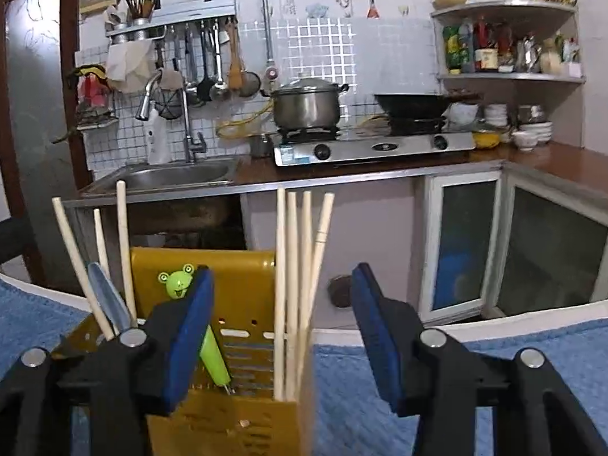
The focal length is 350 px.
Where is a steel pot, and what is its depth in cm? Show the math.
Position in the image: (308, 102)
Edge pixels: (273, 106), (338, 101)
Size in pixels = sqrt((338 - 273)^2 + (106 - 101)^2) = 65 px
Real size: about 23.0 cm
Depth = focal length * real size / size in pixels = 350 * 23.0 / 65 = 123.8 cm
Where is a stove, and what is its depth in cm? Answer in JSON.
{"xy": [350, 146], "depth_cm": 109.4}
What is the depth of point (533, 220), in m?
0.930
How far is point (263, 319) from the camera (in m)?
0.212
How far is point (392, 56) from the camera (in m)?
1.538
